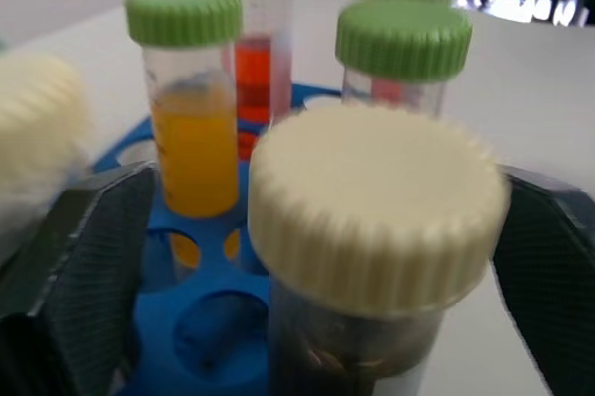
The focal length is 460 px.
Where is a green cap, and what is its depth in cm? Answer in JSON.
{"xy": [390, 39], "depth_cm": 11.4}
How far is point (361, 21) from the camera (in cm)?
12.1
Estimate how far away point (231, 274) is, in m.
0.144
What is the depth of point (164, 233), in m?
0.165
